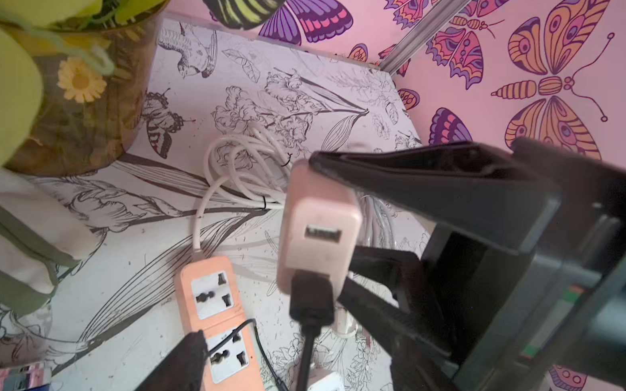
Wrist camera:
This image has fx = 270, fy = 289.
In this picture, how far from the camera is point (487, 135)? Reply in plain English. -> Approximately 600 mm.
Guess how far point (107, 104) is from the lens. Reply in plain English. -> The camera is 193 mm from point (107, 104).
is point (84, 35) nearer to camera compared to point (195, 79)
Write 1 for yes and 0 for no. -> 1
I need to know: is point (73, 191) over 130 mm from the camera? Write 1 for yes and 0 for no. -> 1
